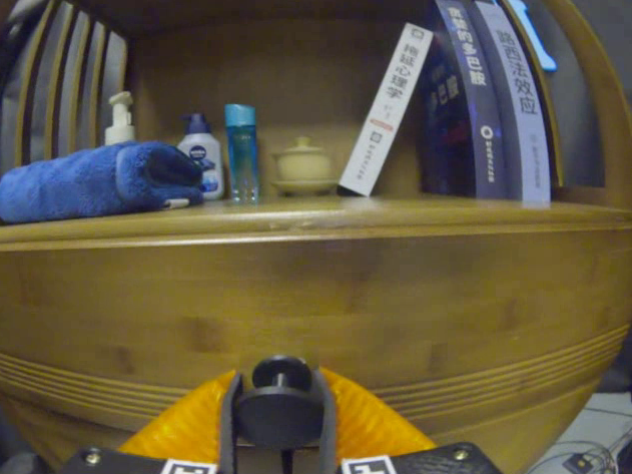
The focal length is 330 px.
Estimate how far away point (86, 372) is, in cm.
15.1
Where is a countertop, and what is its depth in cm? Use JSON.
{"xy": [291, 215], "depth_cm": 14.8}
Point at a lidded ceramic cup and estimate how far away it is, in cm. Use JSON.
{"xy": [303, 165], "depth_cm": 37.3}
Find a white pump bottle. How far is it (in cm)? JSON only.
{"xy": [119, 120], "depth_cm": 37.1}
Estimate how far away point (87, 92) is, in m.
0.341
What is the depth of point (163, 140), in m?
0.470
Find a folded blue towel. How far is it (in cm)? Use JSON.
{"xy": [91, 180], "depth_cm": 19.4}
